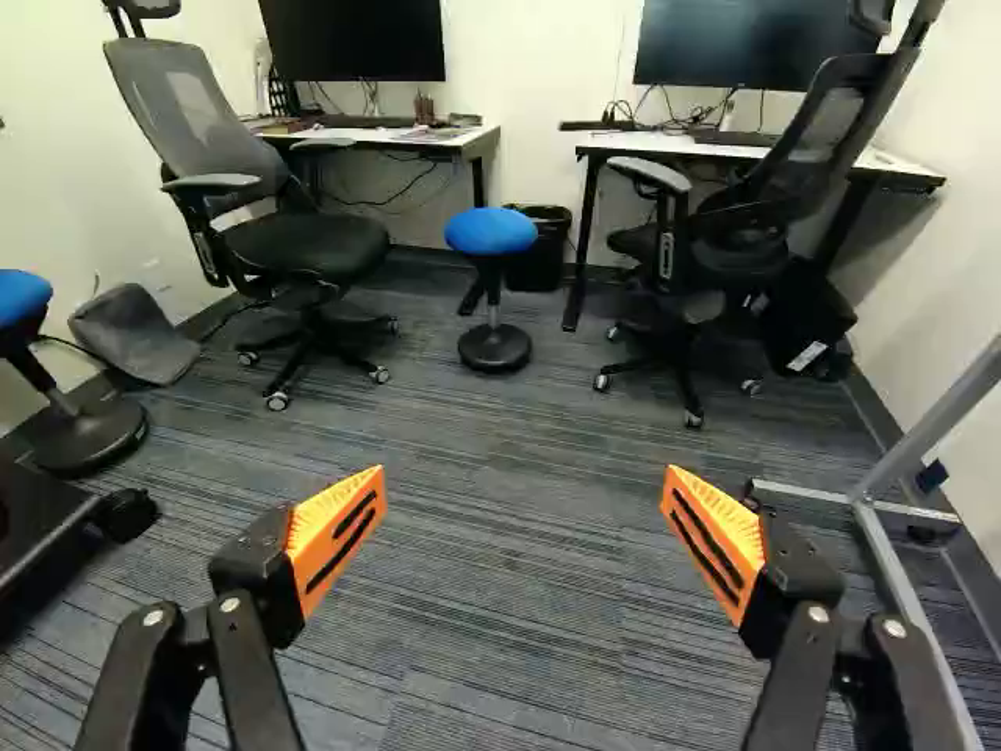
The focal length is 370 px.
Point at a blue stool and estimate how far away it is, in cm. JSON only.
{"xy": [488, 235], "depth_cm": 121.3}
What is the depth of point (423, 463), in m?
1.23
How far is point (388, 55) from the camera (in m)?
1.58
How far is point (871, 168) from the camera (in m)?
1.19
